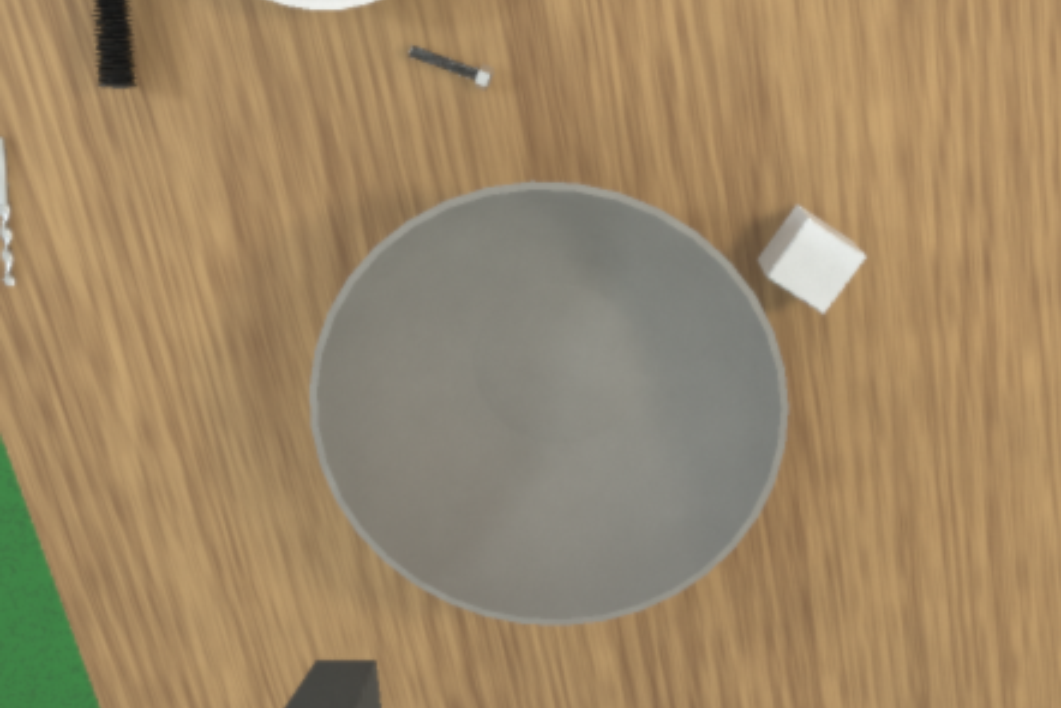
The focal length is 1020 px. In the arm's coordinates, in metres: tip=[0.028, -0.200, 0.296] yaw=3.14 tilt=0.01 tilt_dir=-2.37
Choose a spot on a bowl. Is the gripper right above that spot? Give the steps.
Bowl: pixel (548, 404)
Where the gripper would land: (660, 148)
Error right in the picture ~ -0.054 m
Error up in the picture ~ -0.117 m
Picture right, in the arm's axes = (cos(yaw), sin(yaw)) = (cos(3.14), sin(3.14)) = (-1.000, 0.002)
Picture up, in the arm's axes = (-sin(yaw), cos(yaw)) = (-0.002, -1.000)
Move = error right * picture right + error up * picture up = -0.054 * (-1.000, 0.002) + (-0.117) * (-0.002, -1.000) = (0.054, 0.117) m
Goal = tip + move = (0.028, -0.200) + (0.054, 0.117) = (0.082, -0.083) m
Distance to move = sqrt(0.054**2 + 0.117**2) = 0.129 m
Lined up (within 0.02 m)? 0.129 >= 0.02, so no
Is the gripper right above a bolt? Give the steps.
Bolt: pixel (454, 66)
Where the gripper would land: (660, 148)
Error right in the picture ~ -0.086 m
Error up in the picture ~ 0.039 m
Picture right, in the arm's axes = (cos(yaw), sin(yaw)) = (cos(3.14), sin(3.14)) = (-1.000, 0.002)
Picture up, in the arm's axes = (-sin(yaw), cos(yaw)) = (-0.002, -1.000)
Move = error right * picture right + error up * picture up = -0.086 * (-1.000, 0.002) + 0.039 * (-0.002, -1.000) = (0.086, -0.039) m
Goal = tip + move = (0.028, -0.200) + (0.086, -0.039) = (0.114, -0.239) m
Distance to move = sqrt(0.086**2 + (-0.039)**2) = 0.094 m
Lined up (within 0.02 m)? 0.094 >= 0.02, so no
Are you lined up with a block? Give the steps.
Block: pixel (810, 260)
Where the gripper would land: (660, 148)
Error right in the picture ~ 0.061 m
Error up in the picture ~ -0.044 m
Picture right, in the arm's axes = (cos(yaw), sin(yaw)) = (cos(3.14), sin(3.14)) = (-1.000, 0.002)
Picture up, in the arm's axes = (-sin(yaw), cos(yaw)) = (-0.002, -1.000)
Move = error right * picture right + error up * picture up = 0.061 * (-1.000, 0.002) + (-0.044) * (-0.002, -1.000) = (-0.061, 0.044) m
Goal = tip + move = (0.028, -0.200) + (-0.061, 0.044) = (-0.033, -0.156) m
Distance to move = sqrt((-0.061)**2 + 0.044**2) = 0.075 m
Lined up (within 0.02 m)? 0.075 >= 0.02, so no
